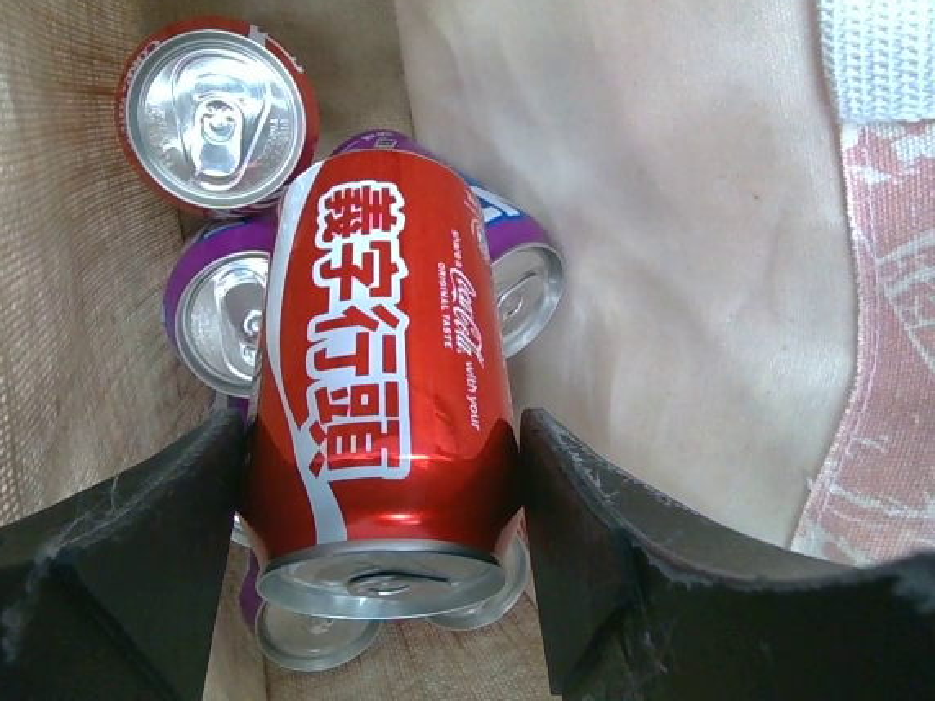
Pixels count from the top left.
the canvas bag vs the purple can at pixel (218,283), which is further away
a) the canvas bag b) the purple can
b

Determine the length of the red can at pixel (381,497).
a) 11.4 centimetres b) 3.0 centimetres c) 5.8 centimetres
a

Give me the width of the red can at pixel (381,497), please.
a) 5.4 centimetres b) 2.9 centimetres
a

